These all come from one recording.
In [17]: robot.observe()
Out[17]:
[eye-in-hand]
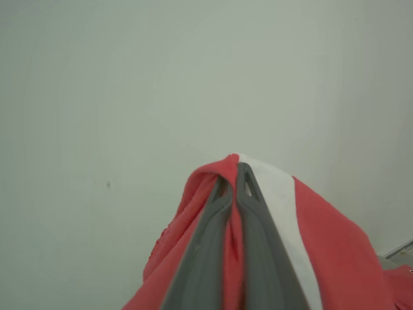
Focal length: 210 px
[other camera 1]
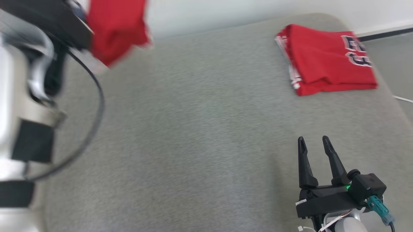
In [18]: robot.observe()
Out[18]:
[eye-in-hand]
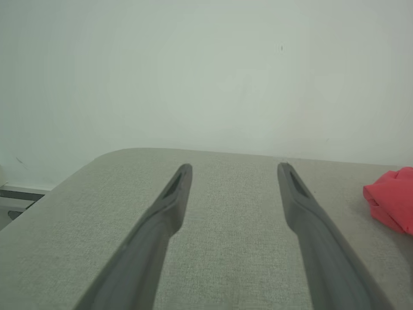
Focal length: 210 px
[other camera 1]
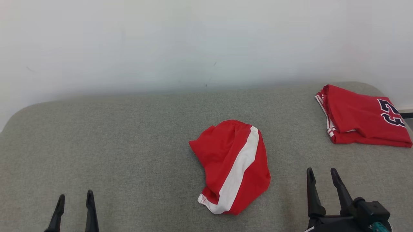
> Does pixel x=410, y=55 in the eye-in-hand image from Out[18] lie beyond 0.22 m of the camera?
yes
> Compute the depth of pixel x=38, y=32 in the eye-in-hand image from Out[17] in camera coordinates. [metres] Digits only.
0.31
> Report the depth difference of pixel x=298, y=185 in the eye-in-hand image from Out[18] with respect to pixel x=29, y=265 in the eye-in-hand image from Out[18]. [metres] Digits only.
-0.16
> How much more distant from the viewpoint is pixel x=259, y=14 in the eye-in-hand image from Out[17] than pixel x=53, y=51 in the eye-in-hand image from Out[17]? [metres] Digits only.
0.10
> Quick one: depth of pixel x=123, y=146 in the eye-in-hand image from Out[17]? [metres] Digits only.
0.37
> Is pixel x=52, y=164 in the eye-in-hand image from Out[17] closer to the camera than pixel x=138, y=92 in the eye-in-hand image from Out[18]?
yes
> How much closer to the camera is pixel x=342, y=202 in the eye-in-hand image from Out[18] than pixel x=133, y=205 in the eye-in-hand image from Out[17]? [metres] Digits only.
0.08
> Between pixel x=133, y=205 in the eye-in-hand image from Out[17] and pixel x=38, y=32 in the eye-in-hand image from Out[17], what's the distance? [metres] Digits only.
0.29
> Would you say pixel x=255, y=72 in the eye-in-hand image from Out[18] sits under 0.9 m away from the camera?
yes
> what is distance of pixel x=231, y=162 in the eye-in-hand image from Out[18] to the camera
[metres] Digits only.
0.44
